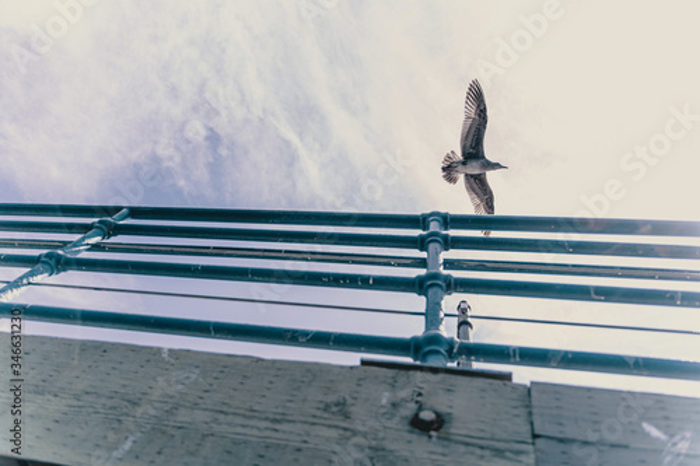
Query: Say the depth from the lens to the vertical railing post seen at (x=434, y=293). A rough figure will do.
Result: 7 feet
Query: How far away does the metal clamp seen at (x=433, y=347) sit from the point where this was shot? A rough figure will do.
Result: 6 feet
